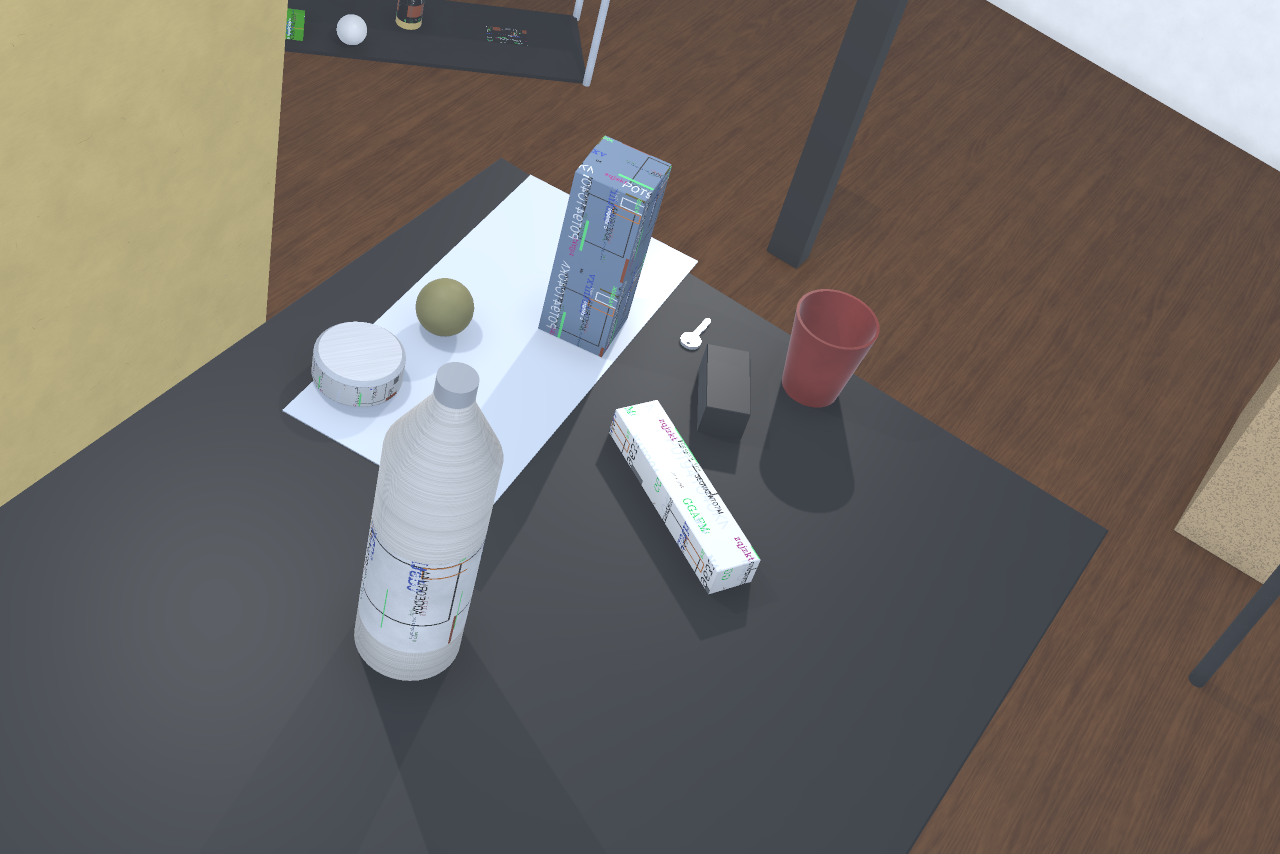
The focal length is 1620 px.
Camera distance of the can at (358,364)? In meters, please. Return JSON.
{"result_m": 1.49}

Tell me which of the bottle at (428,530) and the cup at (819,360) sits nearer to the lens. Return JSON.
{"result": "bottle"}

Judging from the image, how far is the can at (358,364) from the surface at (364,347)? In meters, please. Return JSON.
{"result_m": 0.02}

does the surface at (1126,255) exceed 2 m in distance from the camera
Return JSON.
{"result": true}

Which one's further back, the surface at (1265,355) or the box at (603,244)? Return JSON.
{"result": "surface at (1265,355)"}

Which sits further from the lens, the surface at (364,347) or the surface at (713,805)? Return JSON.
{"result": "surface at (364,347)"}

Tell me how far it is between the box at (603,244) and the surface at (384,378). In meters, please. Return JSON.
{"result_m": 0.24}

